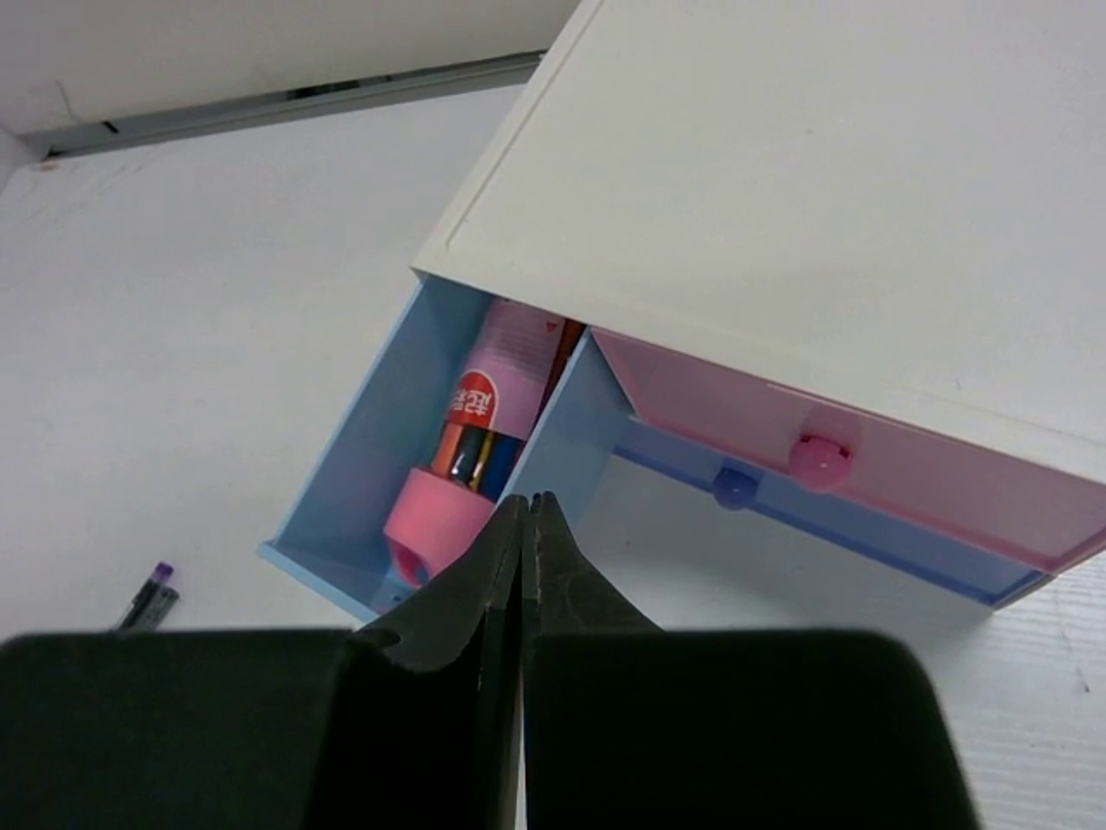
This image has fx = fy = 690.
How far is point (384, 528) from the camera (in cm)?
25.7
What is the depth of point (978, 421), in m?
0.17
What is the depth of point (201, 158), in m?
0.63
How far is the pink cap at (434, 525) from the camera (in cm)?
26.3
